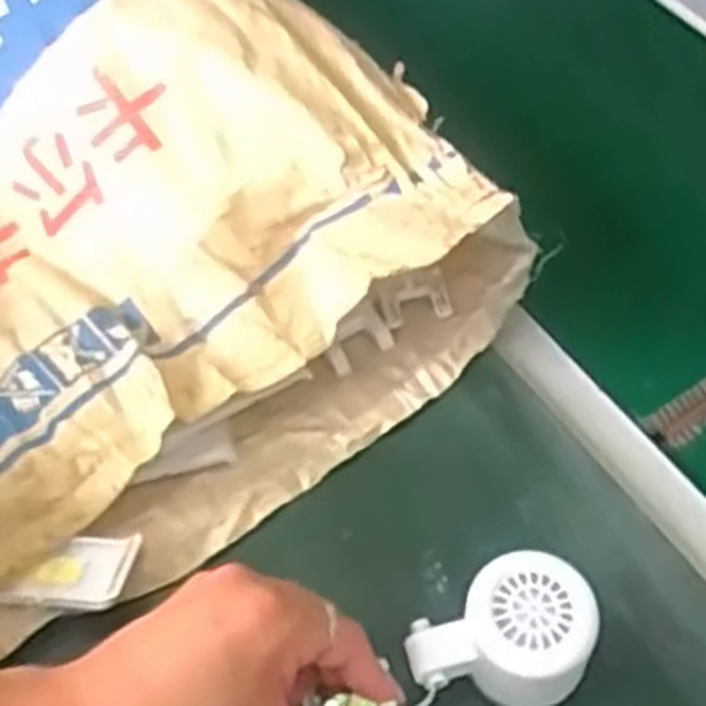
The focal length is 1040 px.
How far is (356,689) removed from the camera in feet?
1.470

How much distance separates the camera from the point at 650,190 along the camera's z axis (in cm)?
151.0

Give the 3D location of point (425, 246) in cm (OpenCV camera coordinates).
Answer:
(3.8, -5.5, 53.3)

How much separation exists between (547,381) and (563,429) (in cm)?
2.9

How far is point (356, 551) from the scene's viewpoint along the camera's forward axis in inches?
21.11

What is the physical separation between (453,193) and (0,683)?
0.977ft

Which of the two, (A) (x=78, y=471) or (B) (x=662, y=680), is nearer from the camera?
(B) (x=662, y=680)

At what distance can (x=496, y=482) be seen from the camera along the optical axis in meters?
0.557

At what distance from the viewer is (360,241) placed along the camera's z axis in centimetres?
54.9

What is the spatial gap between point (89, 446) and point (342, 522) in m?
0.134

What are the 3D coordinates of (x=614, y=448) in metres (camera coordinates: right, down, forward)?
(0.145, 0.053, 0.569)

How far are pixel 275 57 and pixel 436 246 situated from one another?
132 millimetres

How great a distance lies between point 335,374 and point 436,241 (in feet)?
0.379

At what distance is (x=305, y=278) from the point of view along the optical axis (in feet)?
1.845

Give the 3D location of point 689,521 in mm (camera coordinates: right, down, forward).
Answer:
(177, 88, 541)

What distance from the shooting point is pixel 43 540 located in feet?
1.721

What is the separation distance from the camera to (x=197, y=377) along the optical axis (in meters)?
0.556

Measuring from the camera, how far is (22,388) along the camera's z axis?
0.558 meters

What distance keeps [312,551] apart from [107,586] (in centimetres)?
10.1
